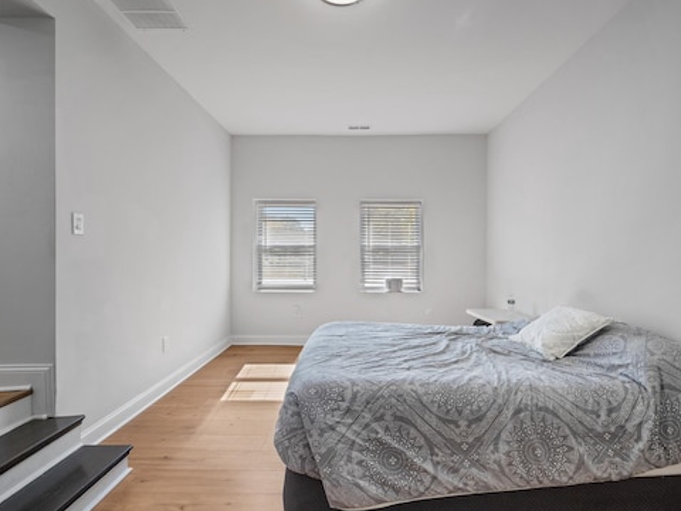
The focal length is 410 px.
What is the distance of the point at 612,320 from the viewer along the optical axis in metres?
2.39

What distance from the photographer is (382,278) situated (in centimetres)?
542

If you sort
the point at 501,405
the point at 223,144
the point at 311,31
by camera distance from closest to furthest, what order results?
the point at 501,405 < the point at 311,31 < the point at 223,144

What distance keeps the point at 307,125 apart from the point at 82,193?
2956 mm

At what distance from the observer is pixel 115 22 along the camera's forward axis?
9.44 ft

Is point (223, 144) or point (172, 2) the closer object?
point (172, 2)

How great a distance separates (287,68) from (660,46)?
8.52 ft

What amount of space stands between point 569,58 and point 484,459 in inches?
123

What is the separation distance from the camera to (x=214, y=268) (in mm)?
4876

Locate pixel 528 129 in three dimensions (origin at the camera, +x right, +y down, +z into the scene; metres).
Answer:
(1.88, -1.25, 4.03)

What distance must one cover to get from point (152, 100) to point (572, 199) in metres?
3.48

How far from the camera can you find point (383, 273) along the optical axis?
17.8ft

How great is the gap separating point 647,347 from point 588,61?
2170 mm

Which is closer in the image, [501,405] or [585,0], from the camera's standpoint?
[501,405]

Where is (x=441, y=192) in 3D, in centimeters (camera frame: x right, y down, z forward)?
(134, -83, 533)

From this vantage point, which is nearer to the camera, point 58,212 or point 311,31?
point 58,212

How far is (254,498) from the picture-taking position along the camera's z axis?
206 cm

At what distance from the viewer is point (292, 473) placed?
1.83 meters

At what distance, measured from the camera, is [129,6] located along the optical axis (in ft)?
8.75

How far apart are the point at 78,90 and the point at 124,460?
2.19m

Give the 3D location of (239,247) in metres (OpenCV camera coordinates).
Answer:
(-1.34, -0.10, 5.46)

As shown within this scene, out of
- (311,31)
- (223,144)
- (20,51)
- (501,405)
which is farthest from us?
(223,144)

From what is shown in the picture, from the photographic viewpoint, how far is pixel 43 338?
7.58 ft
